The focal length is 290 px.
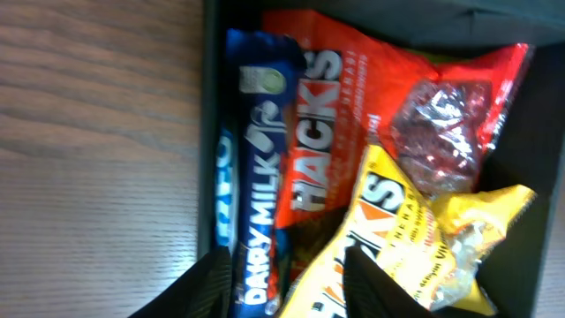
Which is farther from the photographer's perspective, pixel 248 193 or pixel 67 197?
pixel 67 197

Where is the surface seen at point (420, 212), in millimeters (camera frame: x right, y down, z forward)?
(65, 25, 137)

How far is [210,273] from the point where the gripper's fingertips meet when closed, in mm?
29

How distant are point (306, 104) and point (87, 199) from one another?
14.3 cm

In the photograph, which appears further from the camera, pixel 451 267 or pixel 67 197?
pixel 67 197

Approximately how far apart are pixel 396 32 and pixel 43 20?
191 millimetres

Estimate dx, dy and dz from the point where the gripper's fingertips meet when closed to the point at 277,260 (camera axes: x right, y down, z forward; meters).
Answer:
(-0.003, 0.015, 0.044)

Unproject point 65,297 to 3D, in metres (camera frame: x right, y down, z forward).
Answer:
(-0.136, 0.086, 0.177)

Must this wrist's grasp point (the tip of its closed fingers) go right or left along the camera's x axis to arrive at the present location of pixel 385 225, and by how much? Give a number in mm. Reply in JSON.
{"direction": "right", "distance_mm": 49}

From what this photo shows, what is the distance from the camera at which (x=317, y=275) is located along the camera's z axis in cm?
13.9

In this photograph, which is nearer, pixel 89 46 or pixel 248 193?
pixel 248 193

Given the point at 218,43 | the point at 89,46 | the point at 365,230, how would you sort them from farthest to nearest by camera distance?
the point at 89,46
the point at 365,230
the point at 218,43

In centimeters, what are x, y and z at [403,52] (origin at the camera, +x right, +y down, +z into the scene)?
(6.3, -5.6, 15.1)

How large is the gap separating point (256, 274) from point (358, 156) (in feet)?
0.246

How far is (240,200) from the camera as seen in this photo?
4.93 inches

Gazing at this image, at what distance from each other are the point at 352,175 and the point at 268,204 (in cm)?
4.9

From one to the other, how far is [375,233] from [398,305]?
0.269 feet

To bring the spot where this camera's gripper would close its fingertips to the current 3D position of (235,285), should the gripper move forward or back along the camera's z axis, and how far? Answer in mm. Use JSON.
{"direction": "forward", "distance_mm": 37}

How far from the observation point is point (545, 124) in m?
0.165

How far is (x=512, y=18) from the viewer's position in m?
0.139

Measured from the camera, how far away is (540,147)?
16.7cm

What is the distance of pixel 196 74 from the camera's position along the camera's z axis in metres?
0.178

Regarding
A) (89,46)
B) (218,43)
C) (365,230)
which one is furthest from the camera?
(89,46)

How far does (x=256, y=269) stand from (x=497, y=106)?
6.81 inches

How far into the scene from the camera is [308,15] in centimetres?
13.6

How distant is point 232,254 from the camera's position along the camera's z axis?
0.432 ft

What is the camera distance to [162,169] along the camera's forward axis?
0.180 m
